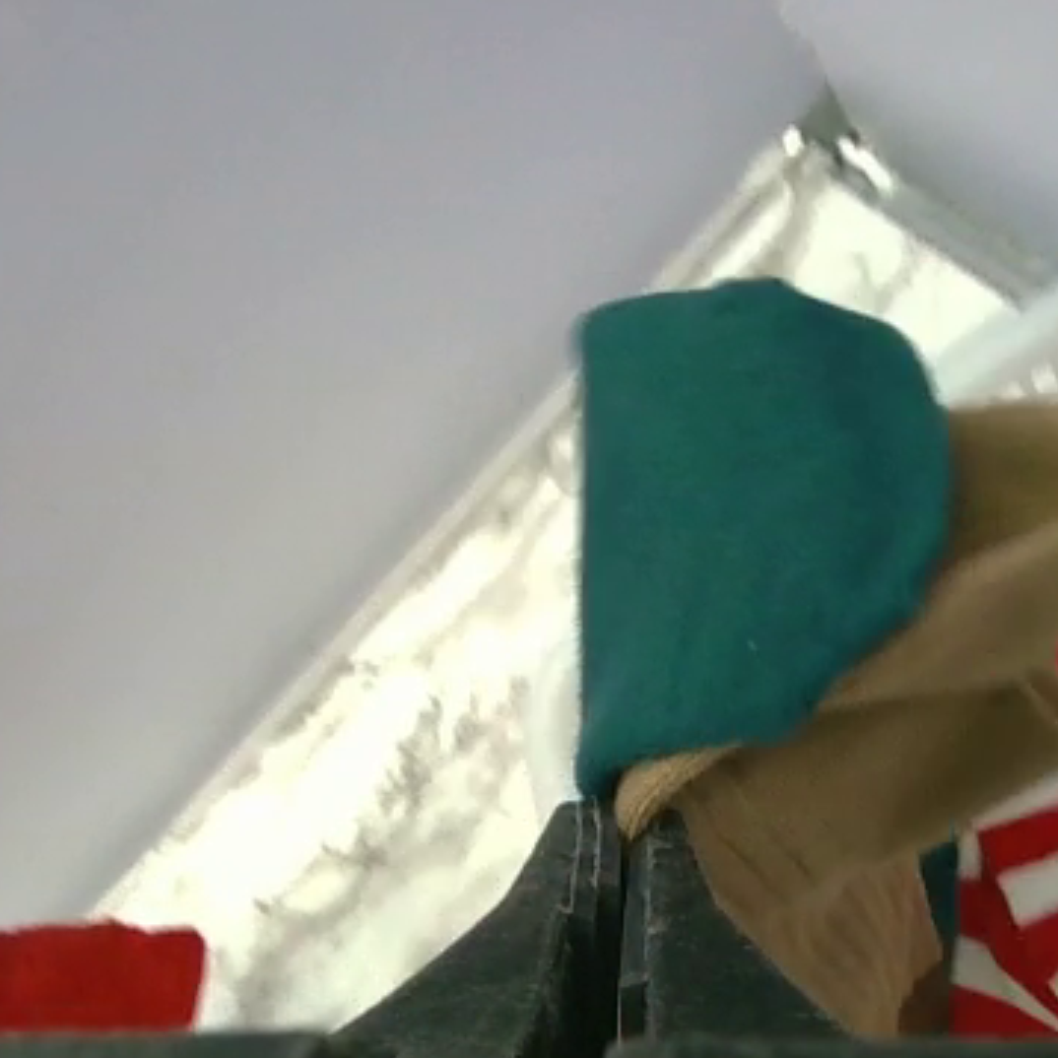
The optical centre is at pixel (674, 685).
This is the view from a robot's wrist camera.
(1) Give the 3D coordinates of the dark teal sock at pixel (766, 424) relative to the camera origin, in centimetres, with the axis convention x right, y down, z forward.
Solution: 1.2, -3.5, 15.4
